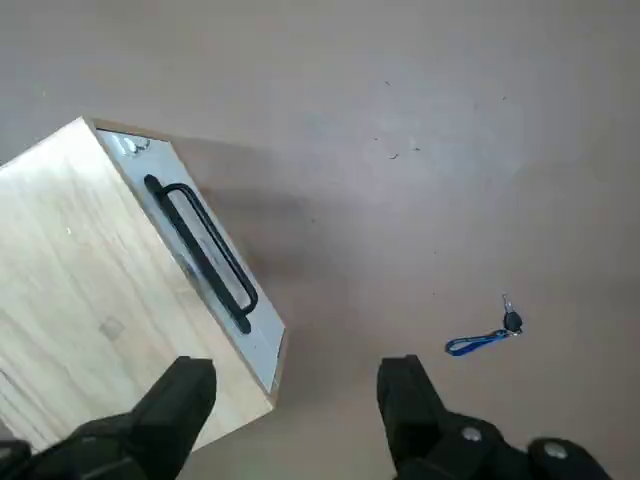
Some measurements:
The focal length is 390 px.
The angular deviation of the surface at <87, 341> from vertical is 89 deg.
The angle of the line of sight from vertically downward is 10 deg.
